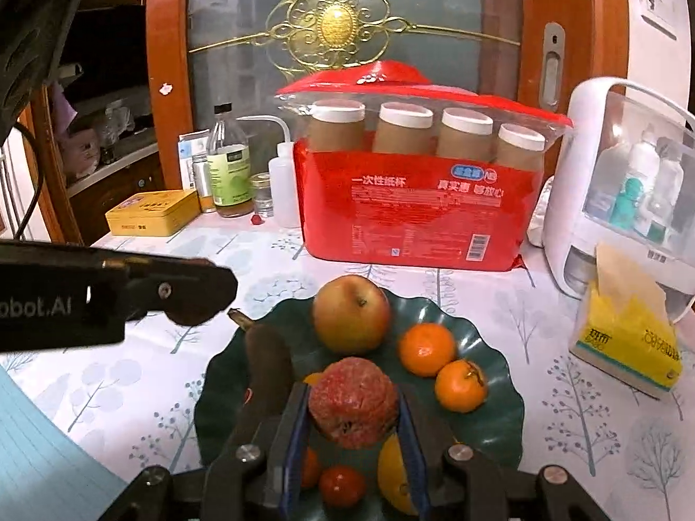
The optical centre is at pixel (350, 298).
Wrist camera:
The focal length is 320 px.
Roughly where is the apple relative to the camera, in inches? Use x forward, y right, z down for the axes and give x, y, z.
(9.7, -0.1, 0.2)
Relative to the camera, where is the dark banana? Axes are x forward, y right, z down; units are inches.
(9.2, -2.4, 1.6)
